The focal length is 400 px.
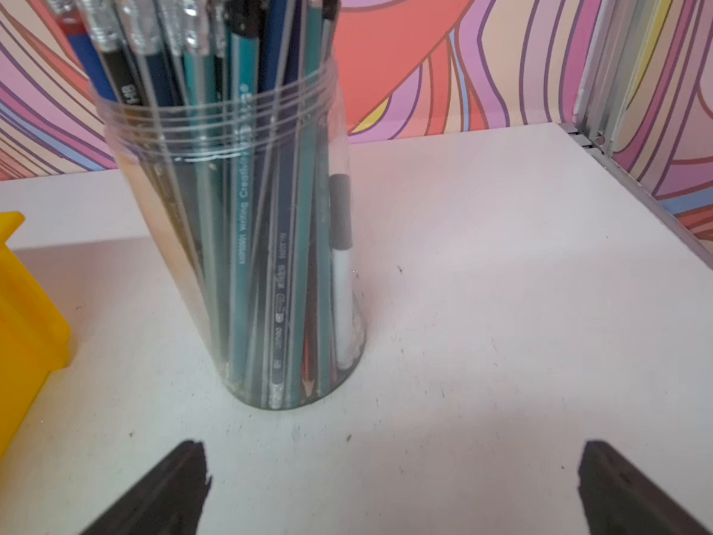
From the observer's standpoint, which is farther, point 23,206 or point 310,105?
point 23,206

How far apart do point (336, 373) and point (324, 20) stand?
0.154 metres

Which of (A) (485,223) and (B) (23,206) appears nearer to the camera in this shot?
(A) (485,223)

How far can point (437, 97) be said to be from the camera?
0.420m

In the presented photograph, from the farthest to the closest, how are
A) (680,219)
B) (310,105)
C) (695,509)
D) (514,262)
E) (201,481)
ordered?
(680,219)
(514,262)
(695,509)
(310,105)
(201,481)

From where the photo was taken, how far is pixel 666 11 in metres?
0.327

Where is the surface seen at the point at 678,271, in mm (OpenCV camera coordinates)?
(214, 3, 250)

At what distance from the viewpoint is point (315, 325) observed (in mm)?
189

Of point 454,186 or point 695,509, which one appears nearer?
point 695,509

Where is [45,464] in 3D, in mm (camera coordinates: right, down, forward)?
(-144, 85, 209)

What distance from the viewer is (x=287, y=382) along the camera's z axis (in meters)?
0.202

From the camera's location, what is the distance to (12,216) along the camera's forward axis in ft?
0.708

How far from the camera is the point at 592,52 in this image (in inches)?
15.46

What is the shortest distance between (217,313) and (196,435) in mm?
66

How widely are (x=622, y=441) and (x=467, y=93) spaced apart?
1.132 ft

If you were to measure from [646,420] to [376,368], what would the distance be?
135 millimetres

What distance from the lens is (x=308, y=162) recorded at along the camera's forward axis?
5.52 inches

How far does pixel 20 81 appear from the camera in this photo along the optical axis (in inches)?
15.63

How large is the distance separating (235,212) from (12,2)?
0.387 meters

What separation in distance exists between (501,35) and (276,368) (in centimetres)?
37.2

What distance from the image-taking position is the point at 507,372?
215mm

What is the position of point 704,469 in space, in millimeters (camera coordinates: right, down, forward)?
(155, 83, 173)

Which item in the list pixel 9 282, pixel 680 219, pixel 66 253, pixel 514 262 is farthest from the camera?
pixel 680 219
